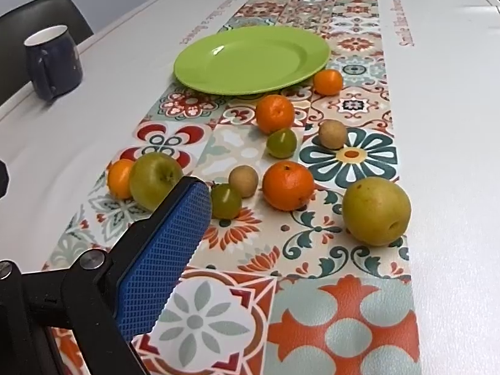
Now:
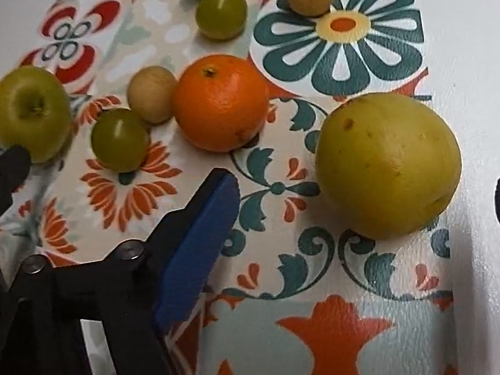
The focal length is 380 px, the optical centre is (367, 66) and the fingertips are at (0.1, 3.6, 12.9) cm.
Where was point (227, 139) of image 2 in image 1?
[293, 202]
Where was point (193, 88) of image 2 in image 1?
[277, 175]
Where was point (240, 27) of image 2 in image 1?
[292, 153]
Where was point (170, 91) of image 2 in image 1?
[256, 179]
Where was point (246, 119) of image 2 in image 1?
[304, 193]
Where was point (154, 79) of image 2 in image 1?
[248, 172]
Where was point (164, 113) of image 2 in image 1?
[251, 191]
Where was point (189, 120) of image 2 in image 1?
[273, 192]
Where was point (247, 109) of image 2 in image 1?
[305, 188]
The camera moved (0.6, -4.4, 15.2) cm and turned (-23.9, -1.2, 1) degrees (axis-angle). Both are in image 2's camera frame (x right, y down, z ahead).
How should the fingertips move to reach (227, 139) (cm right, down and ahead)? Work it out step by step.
Match in image 1: (293, 202)
Lens distortion: too large to triangulate
Depth by eye ≈ 14.0 cm
Right of the camera ≈ -5.5 cm
Down from the camera ≈ 2.9 cm
Offset = (right, down, depth) - fingertips = (-5.5, 2.9, 14.0) - (0.1, 3.6, 12.9) = (-5.6, -0.7, 1.1) cm
Between the fingers? no
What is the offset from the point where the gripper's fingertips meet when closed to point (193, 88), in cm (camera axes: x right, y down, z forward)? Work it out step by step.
Match in image 1: (277, 175)
Lens distortion: too large to triangulate
Depth by eye ≈ 13.7 cm
Right of the camera ≈ -6.8 cm
Down from the camera ≈ 0.9 cm
Offset = (right, down, depth) - fingertips = (-6.8, 0.9, 13.7) - (0.1, 3.6, 12.9) = (-6.9, -2.7, 0.8) cm
Between the fingers? no
